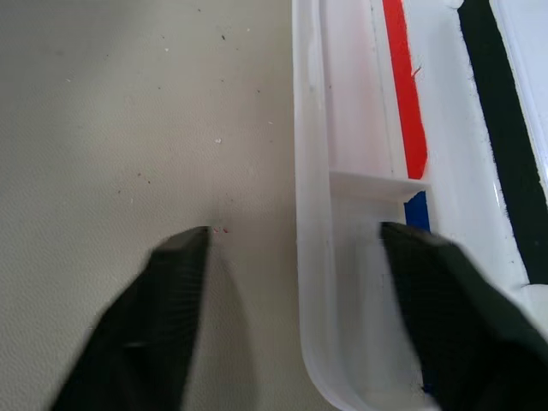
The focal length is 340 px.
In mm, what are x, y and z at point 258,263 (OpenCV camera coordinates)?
(-4, 19, 107)

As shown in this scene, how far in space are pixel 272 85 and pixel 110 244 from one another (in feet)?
0.273

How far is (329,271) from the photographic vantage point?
0.296ft

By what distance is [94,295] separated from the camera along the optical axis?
97mm

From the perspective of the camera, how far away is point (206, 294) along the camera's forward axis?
0.101 meters

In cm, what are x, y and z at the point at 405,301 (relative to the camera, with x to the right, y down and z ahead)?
(3.4, 2.4, 8.3)

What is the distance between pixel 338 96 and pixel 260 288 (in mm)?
77

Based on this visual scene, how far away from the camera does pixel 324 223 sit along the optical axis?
3.75 inches

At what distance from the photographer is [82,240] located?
103 millimetres

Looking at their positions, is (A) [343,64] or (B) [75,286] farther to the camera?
(A) [343,64]

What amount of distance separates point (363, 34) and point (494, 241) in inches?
3.72

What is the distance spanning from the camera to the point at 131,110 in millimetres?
121

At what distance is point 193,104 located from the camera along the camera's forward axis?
126mm

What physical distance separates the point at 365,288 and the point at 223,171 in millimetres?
60

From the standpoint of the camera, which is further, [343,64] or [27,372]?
[343,64]

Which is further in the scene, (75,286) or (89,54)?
(89,54)

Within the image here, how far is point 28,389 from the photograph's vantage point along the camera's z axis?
0.086 meters

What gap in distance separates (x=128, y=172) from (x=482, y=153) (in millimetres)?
124

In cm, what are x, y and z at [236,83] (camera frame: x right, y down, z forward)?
(-1.3, -4.7, 13.1)

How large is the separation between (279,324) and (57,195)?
0.080m

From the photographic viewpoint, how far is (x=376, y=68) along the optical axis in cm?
13.3
